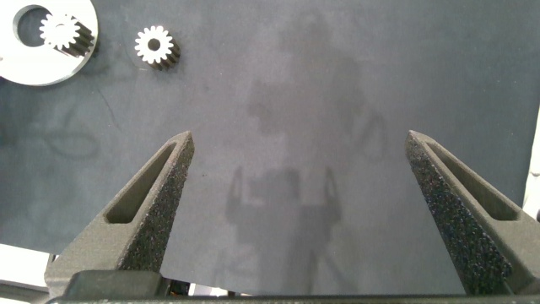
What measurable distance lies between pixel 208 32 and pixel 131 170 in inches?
7.43

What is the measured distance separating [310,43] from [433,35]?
0.494 feet

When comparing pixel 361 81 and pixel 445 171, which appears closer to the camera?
pixel 445 171

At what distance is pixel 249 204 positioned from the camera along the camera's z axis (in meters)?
0.32

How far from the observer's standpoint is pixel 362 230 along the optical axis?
321 mm

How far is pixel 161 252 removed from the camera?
0.09 m

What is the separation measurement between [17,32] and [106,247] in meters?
0.40

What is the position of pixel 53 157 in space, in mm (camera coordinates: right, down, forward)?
(-261, 6, 322)

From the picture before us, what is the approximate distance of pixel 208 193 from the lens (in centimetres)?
32.1

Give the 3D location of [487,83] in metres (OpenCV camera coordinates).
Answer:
(0.259, -0.084, 0.330)

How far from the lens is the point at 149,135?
324 millimetres

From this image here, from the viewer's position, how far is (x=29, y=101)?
0.33m

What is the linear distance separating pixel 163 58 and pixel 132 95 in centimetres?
6.1

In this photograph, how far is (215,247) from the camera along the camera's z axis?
31.8cm

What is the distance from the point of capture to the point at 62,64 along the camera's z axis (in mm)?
318

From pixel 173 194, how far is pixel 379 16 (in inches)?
13.26

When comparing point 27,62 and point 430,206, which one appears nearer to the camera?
point 430,206

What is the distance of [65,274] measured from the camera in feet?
0.20

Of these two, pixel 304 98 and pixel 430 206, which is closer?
pixel 430 206

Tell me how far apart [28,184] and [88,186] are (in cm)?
7.0

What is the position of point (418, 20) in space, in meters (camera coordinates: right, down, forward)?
(0.178, -0.161, 0.333)
